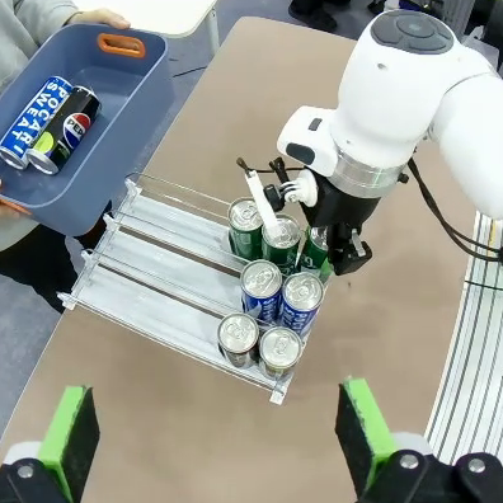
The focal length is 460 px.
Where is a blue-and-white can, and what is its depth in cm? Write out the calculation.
Position in the image: (301, 295)
Edges: (283, 295), (316, 310)
Span in the image = √((316 - 283)² + (310 - 295)²) = 36 px
Physical span ≈ 4.5 cm
Depth = focal length · physical span / span in the image = 460 · 4.5 / 36 = 57.5 cm
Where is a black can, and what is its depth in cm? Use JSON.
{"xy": [73, 118], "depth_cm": 55.0}
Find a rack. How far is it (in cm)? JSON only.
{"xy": [160, 273], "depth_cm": 72.9}
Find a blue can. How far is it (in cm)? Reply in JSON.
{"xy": [31, 123], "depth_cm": 55.1}
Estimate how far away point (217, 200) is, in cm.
78.4
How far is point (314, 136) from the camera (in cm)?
43.4
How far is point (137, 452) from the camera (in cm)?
61.9
